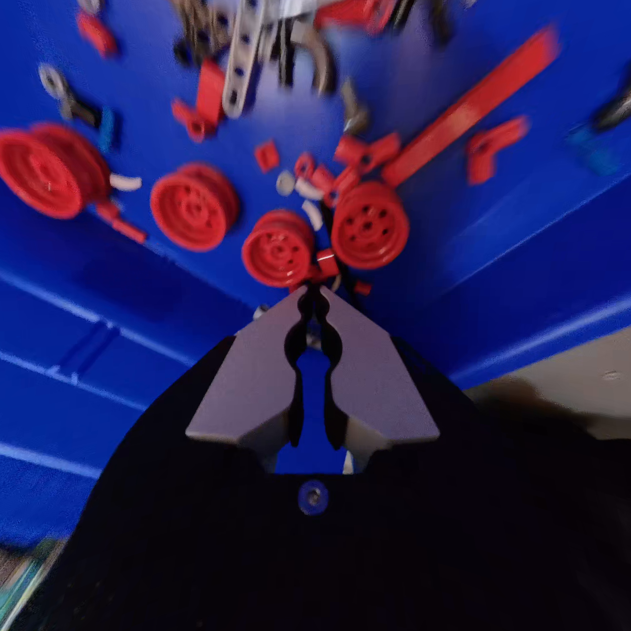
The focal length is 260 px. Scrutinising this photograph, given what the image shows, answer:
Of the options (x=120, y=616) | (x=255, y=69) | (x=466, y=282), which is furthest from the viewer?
(x=466, y=282)

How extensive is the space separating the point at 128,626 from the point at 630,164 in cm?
18.4

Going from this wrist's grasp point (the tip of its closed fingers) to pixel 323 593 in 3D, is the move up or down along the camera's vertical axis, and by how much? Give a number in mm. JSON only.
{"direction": "down", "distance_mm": 56}

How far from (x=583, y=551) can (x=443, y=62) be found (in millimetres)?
262

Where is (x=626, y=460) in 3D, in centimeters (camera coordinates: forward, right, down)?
(20.0, 23.5, 11.0)

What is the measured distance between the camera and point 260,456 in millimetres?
69

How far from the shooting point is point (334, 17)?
0.078 m

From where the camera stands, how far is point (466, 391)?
0.212 m

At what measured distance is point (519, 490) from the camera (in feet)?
0.181

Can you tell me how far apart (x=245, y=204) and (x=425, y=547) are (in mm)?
130

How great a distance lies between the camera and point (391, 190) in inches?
4.30

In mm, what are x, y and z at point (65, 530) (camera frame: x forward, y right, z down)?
(278, -263, 226)

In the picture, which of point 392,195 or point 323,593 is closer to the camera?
point 323,593

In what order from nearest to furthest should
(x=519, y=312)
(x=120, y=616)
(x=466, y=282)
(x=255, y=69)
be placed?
(x=120, y=616) → (x=255, y=69) → (x=519, y=312) → (x=466, y=282)

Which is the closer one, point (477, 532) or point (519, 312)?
point (477, 532)

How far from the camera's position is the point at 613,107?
8.5cm

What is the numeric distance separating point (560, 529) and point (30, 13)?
0.350 meters

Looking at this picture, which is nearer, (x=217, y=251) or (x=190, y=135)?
(x=190, y=135)

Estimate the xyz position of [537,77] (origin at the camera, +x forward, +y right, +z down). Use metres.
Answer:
(0.085, 0.071, -0.076)

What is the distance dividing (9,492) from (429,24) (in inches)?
18.29

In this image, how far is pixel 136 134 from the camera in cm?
10.7

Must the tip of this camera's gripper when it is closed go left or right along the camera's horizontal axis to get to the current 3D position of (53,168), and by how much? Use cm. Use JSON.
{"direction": "left", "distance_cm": 10.7}

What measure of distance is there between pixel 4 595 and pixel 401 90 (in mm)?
1340

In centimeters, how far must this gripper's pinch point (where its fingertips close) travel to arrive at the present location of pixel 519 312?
9.6

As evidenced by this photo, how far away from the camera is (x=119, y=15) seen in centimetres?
8.5

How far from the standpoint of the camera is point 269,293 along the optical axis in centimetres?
15.6

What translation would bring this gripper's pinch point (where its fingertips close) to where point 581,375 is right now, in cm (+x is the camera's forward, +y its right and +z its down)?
(3.1, 18.5, 5.6)
